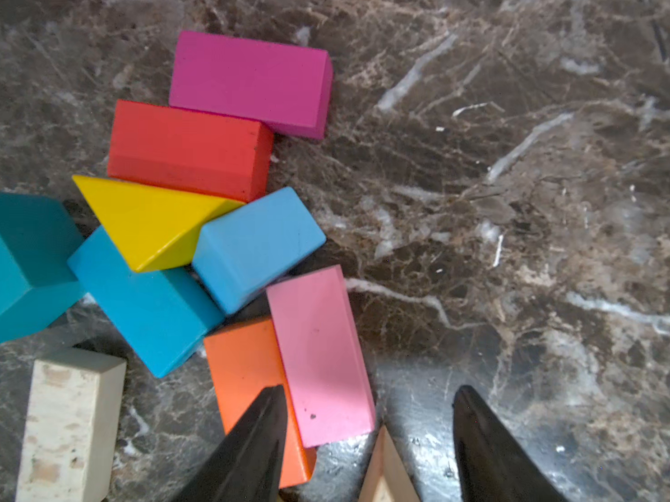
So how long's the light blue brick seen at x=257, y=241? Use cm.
5.0
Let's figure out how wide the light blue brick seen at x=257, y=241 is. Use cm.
2.8
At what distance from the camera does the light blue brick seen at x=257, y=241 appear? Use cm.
11.3
